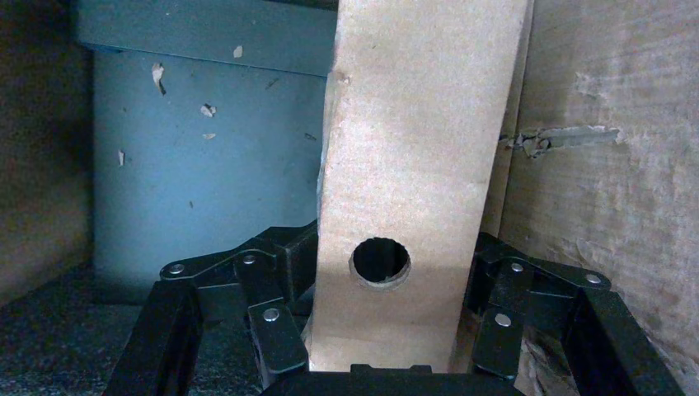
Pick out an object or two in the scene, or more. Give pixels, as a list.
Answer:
- box (419, 165)

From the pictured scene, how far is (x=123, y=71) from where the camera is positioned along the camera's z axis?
0.24 m

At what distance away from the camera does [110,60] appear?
236mm

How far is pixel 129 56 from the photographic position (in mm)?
236
